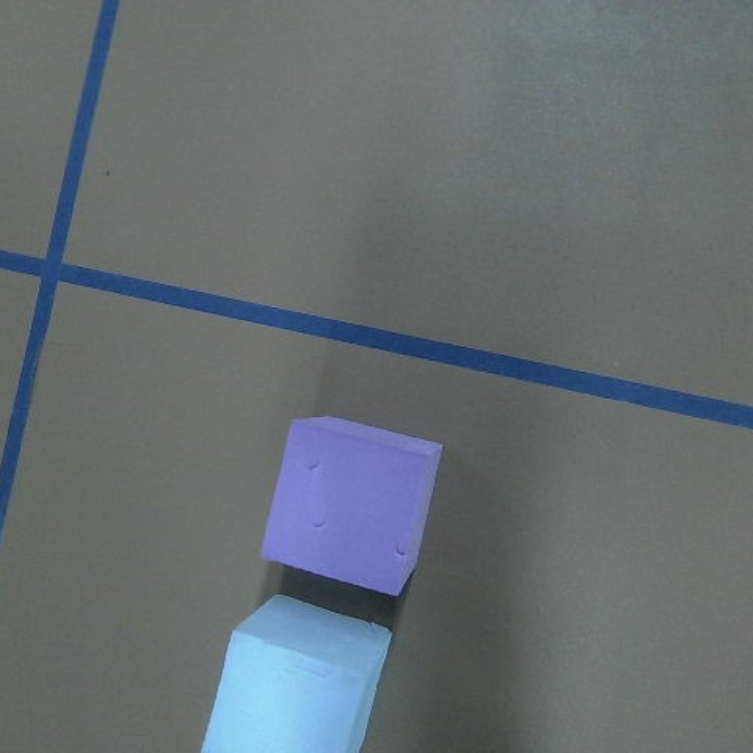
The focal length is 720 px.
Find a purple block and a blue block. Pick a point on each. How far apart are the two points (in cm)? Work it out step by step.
Purple block: pixel (353, 487), depth ≈ 30.3 cm
Blue block: pixel (301, 665), depth ≈ 30.2 cm
Offset in the image plane ≈ 7.8 cm
Depth offset = 30.3 − 30.2 = 0.1 cm
Total distance = √(offset in the image plane² + depth offset²) = √(7.8² + 0.1²) = 7.8 cm
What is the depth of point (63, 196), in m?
0.395
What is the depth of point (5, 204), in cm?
40.1
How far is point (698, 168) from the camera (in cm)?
34.0
